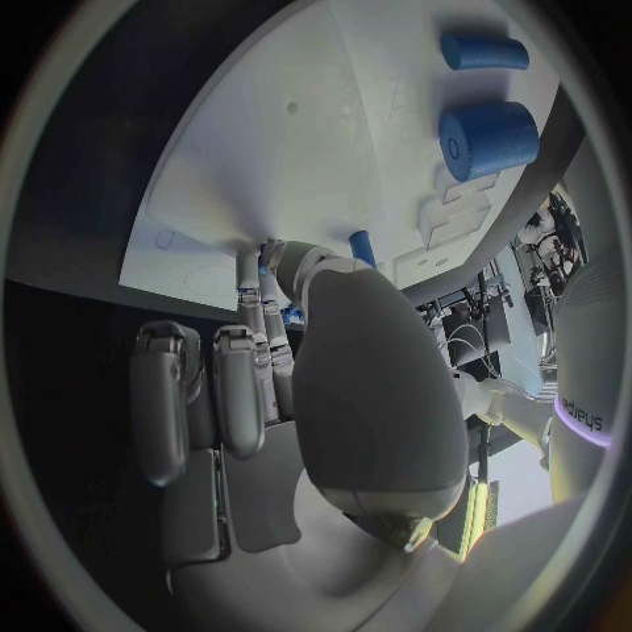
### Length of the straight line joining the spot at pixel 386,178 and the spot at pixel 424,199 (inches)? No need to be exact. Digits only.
2

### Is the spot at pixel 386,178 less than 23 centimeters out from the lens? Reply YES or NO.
YES

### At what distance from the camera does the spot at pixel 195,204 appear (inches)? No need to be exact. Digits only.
3

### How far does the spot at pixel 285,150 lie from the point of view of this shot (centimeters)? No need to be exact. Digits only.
7

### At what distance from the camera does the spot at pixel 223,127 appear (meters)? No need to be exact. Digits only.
0.05

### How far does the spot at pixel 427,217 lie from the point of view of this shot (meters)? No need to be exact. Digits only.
0.14

